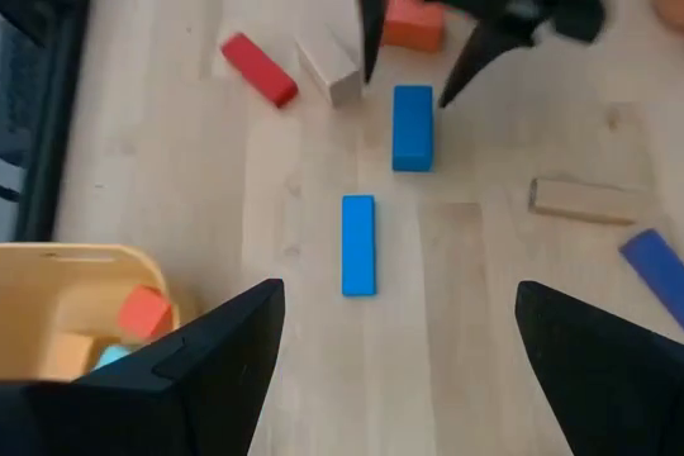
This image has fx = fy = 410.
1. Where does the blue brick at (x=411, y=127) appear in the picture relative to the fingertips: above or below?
Above
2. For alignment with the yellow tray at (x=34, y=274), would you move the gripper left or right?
Left
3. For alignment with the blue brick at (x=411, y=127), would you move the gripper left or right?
Right
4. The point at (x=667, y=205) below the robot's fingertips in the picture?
No
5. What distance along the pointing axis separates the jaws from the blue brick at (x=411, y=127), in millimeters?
215 millimeters
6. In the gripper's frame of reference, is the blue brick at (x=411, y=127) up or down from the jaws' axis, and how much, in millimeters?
Up 25 millimeters
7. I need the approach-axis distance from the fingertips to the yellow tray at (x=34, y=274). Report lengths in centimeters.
16 centimeters
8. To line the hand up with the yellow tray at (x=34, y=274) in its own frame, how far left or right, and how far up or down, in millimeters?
Left 241 millimeters, down 68 millimeters
